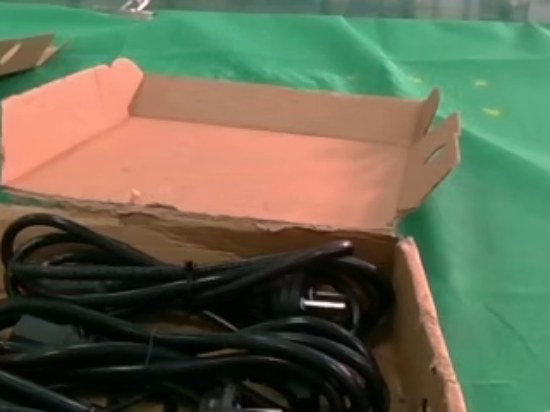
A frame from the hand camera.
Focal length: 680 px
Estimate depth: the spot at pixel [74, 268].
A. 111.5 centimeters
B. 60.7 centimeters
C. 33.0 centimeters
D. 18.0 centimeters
C.
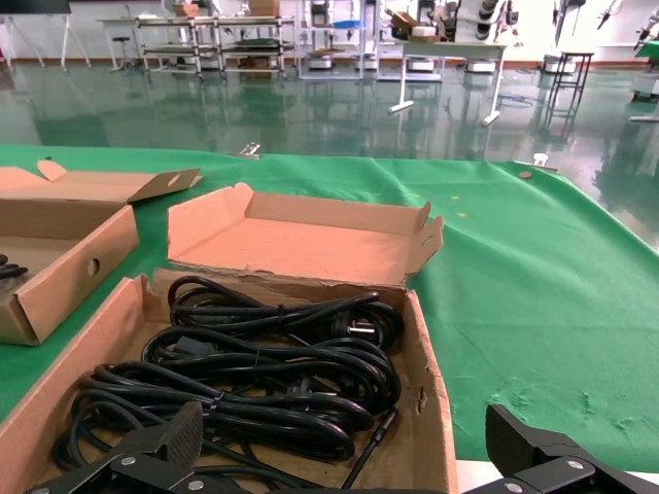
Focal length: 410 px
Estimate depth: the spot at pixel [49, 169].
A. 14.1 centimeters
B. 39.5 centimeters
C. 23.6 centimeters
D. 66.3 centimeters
D.
